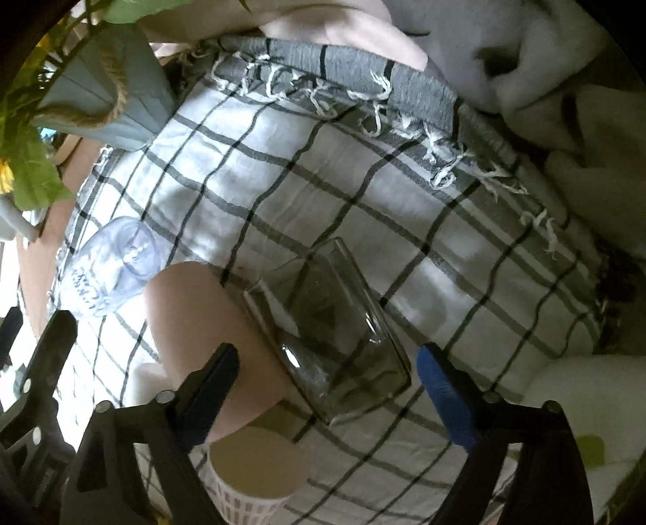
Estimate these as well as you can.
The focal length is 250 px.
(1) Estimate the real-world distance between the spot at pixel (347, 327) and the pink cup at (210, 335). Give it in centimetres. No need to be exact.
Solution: Somewhere around 7 cm.
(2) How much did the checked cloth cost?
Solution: I can't tell what the cloth cost from this photo.
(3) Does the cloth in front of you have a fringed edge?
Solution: Yes, it does.
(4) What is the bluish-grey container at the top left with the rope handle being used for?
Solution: Holding a plant
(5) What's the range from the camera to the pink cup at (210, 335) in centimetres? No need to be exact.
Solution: It's 12 cm away.
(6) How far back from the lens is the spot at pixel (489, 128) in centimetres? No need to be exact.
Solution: 13 cm.
